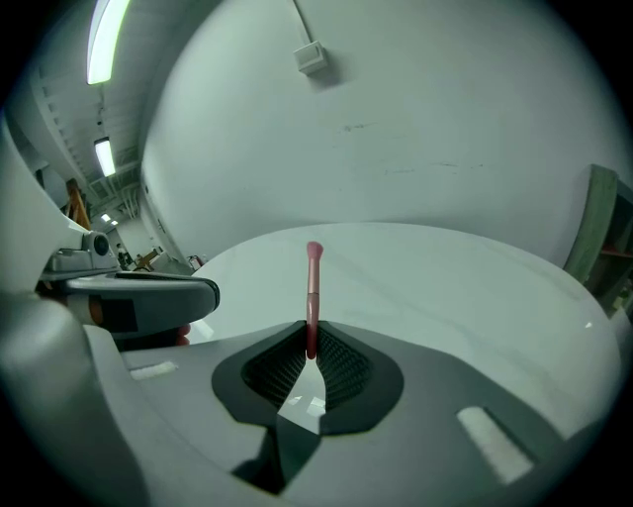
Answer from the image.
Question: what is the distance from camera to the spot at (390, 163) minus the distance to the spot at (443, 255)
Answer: ~0.114 m.

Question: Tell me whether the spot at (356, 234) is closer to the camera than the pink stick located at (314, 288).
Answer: No.

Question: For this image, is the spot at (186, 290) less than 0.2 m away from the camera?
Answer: Yes.

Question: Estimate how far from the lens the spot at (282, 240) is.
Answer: ~0.533 m.

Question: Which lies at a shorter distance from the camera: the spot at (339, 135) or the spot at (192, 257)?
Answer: The spot at (339, 135).

